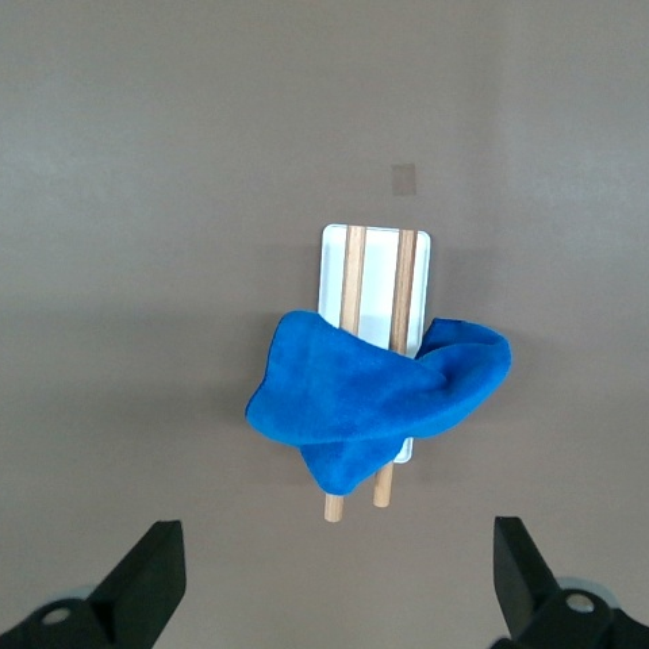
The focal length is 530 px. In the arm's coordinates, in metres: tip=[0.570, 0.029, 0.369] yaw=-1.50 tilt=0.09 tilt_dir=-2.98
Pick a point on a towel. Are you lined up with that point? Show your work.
Towel: pixel (371, 392)
Where the gripper would land: (358, 360)
Gap right in the picture ≈ 0.008 m
Gap up in the picture ≈ -0.024 m
Picture right, in the arm's axes = (cos(yaw), sin(yaw)) = (cos(-1.50), sin(-1.50)) = (0.071, -0.997)
Picture up, in the arm's axes = (-sin(yaw), cos(yaw)) = (0.997, 0.071)
Move = gap right × picture right + gap up × picture up = 0.008 × (0.071, -0.997) + (-0.024) × (0.997, 0.071) = (-0.023, -0.010) m
Target = tip + move = (0.570, 0.029) + (-0.023, -0.010) = (0.547, 0.019) m
Length of the move = √((-0.023)² + (-0.010)²) = 0.025 m
Lined up (within 0.02 m)? 0.025 ≥ 0.02, so no
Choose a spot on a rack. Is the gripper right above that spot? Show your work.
Rack: pixel (373, 264)
Where the gripper would land: (358, 360)
Gap right in the picture ≈ 0.013 m
Gap up in the picture ≈ 0.068 m
Picture right, in the arm's axes = (cos(yaw), sin(yaw)) = (cos(-1.50), sin(-1.50)) = (0.071, -0.997)
Picture up, in the arm's axes = (-sin(yaw), cos(yaw)) = (0.997, 0.071)
Move = gap right × picture right + gap up × picture up = 0.013 × (0.071, -0.997) + 0.068 × (0.997, 0.071) = (0.069, -0.008) m
Target = tip + move = (0.570, 0.029) + (0.069, -0.008) = (0.639, 0.021) m
Length of the move = √(0.069² + (-0.008)²) = 0.069 m
Lined up (within 0.02 m)? 0.069 ≥ 0.02, so no
